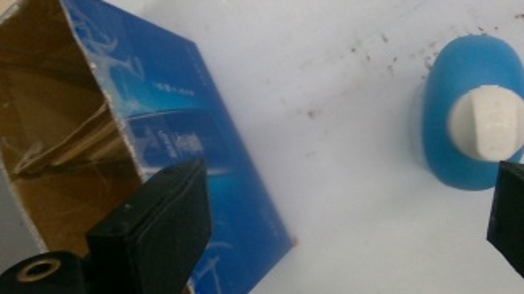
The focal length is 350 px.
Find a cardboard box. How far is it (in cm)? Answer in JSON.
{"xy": [132, 95], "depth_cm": 23.6}
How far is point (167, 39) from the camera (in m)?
0.326
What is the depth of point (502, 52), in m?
0.176
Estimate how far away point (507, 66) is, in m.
0.170
